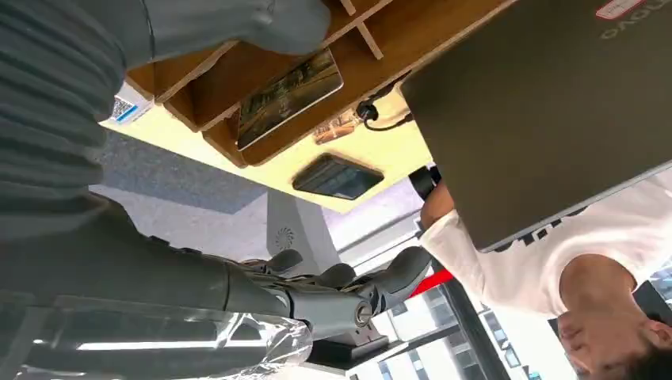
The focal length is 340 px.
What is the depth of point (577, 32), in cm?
26.6
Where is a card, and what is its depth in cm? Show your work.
Pixel: (289, 95)
Edges: (239, 126), (336, 66)
Size in pixels = √((336 − 239)² + (126 − 66)²) = 114 px
True size ≈ 5.3 cm
Distance = focal length × true size / size in pixels = 340 × 5.3 / 114 = 15.8 cm
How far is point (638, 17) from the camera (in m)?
0.238
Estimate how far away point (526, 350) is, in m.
3.064
